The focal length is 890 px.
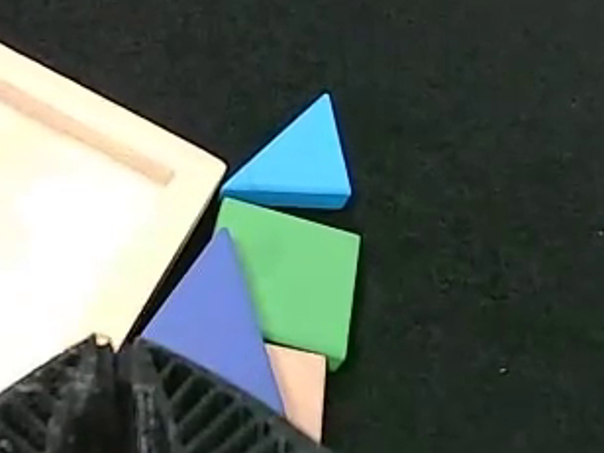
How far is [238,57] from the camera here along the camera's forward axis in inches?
9.85

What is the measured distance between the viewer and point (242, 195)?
22.4 centimetres

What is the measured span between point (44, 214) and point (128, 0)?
0.075 metres

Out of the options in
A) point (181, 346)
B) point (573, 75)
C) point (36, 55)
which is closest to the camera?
point (181, 346)

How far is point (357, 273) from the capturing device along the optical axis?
0.226m

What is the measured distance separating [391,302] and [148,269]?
0.200ft

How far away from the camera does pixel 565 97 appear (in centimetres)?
28.1

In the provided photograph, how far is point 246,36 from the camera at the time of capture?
25.6cm

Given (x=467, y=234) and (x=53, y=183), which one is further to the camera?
(x=467, y=234)

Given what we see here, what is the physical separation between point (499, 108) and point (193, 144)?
0.095m

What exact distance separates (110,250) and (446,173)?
0.097 metres

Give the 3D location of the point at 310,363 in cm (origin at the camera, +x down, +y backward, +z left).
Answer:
(3.1, -20.6, -0.2)

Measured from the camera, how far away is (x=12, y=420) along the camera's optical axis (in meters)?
0.107

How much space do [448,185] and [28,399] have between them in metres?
0.161

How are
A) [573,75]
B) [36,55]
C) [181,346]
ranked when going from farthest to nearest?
[573,75] → [36,55] → [181,346]

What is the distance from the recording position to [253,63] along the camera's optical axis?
0.251 metres

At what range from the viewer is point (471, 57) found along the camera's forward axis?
27.8cm

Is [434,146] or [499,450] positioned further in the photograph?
[434,146]

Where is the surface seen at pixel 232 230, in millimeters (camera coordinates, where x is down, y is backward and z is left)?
(1, -214, 17)

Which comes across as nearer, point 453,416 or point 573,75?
point 453,416

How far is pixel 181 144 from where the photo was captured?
8.89 inches

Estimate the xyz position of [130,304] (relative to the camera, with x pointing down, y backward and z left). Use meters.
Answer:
(0.018, -0.203, 0.039)
